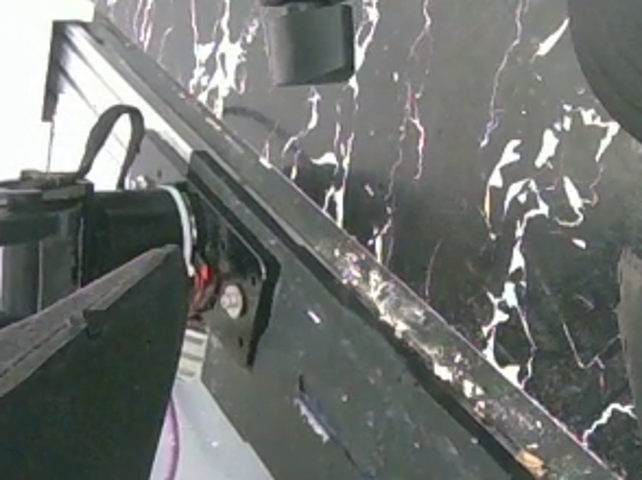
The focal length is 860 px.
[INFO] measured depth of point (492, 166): 12.7 in
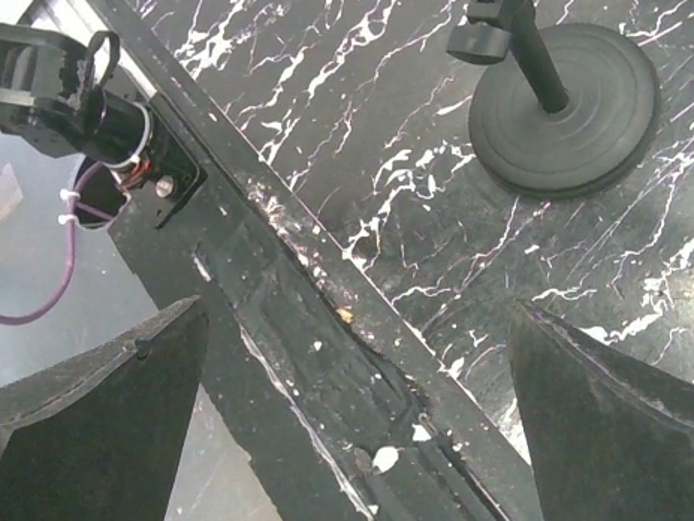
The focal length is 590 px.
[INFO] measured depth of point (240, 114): 19.9 in
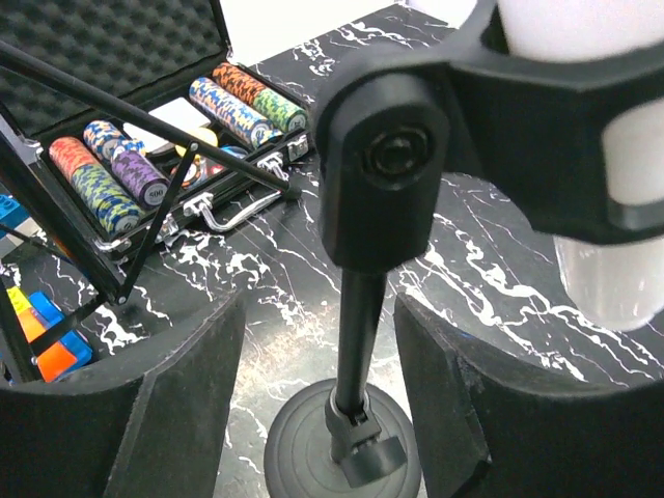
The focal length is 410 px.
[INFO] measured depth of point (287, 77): 24.7 in
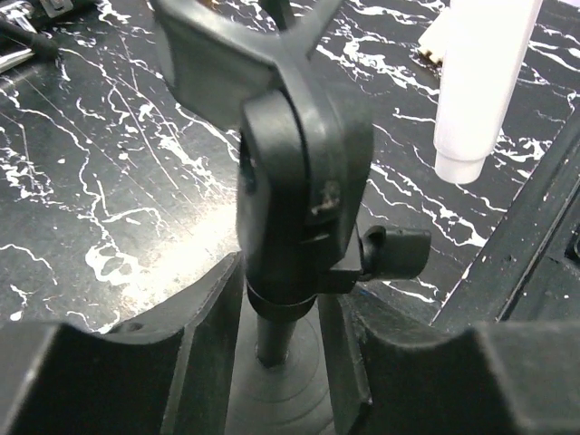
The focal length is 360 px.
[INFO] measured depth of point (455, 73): 6.2 in
